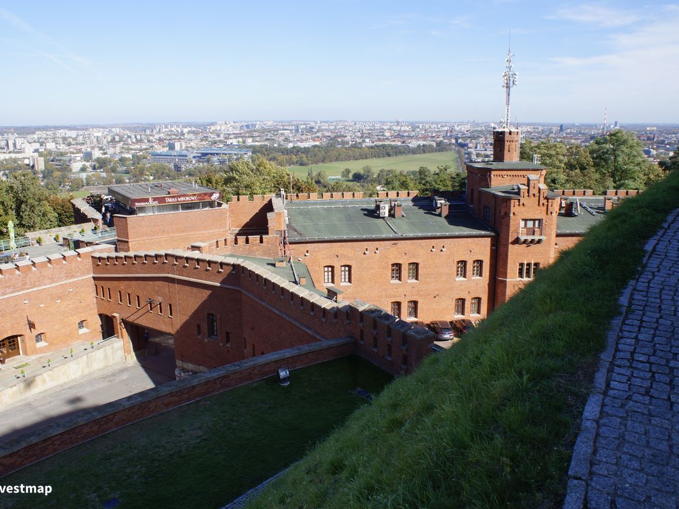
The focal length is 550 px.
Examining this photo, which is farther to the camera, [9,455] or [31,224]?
[31,224]

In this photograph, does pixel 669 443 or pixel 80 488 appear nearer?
pixel 669 443

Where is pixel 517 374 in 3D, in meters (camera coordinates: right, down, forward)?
(2.84, 1.91, 8.83)

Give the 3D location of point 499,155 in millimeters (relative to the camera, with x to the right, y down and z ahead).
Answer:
(12145, -7492, 41967)

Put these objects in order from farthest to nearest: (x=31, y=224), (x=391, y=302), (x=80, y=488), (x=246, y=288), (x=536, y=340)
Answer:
(x=31, y=224), (x=391, y=302), (x=246, y=288), (x=80, y=488), (x=536, y=340)

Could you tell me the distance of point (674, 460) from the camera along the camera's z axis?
6717 mm

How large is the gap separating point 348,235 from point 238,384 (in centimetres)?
1882

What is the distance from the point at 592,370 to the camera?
872 cm

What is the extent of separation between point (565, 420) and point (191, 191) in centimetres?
3308

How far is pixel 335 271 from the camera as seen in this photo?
116 feet

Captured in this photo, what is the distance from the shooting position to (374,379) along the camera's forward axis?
56.7ft

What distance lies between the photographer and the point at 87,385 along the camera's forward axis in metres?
30.0

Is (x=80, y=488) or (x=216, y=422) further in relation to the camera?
(x=216, y=422)

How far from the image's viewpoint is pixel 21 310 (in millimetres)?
30489

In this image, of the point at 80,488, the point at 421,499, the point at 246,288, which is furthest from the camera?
the point at 246,288

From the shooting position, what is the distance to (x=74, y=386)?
29825 mm

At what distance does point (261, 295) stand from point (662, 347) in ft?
60.1

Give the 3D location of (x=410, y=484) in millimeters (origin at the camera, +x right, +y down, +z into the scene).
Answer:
(915, 2989, 7170)

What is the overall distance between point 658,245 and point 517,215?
21403 millimetres

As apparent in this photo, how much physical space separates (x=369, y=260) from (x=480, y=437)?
92.3ft

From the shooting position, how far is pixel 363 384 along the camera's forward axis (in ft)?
56.0

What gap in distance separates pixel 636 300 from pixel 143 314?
90.2 feet

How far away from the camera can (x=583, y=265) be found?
13264mm
